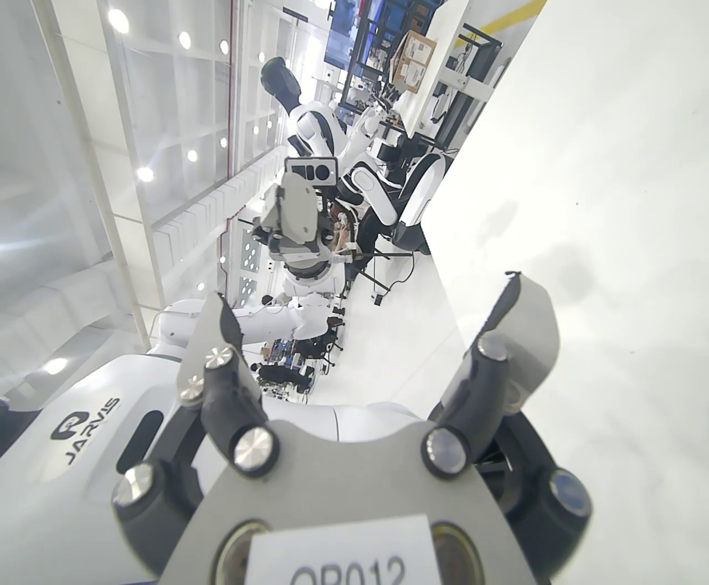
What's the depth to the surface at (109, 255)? Approximately 418.6 centimetres
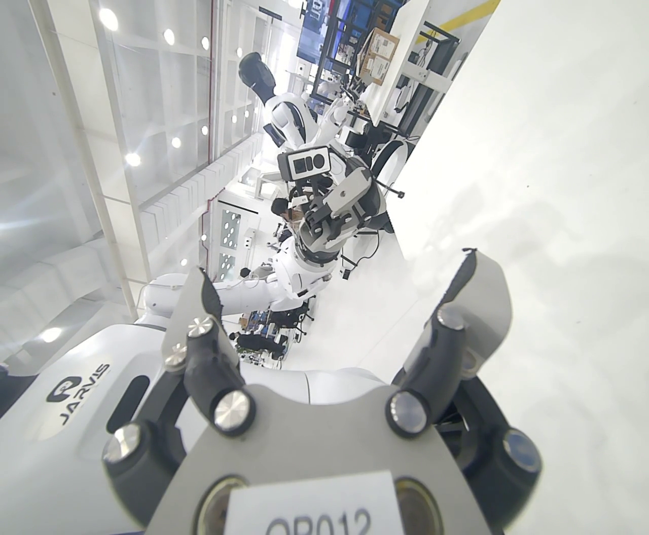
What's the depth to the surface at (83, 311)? Approximately 445.7 centimetres
